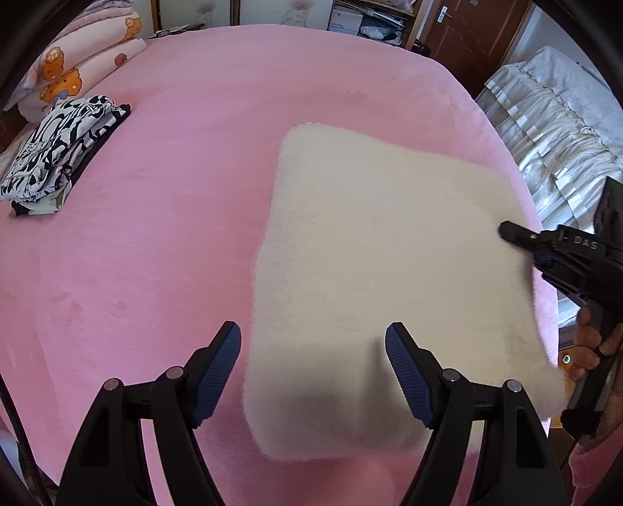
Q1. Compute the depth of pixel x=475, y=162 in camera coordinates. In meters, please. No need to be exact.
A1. Approximately 0.38 meters.

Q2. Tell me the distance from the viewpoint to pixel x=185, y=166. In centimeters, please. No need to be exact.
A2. The camera is 29 centimeters from pixel x=185, y=166.

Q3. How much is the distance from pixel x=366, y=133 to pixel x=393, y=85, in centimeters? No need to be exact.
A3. 33 centimeters or so.

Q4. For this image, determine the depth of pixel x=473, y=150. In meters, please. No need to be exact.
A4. Estimated at 0.40 meters.

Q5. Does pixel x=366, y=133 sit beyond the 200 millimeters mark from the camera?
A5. Yes.

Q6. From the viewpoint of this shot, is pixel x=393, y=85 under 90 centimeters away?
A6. Yes.

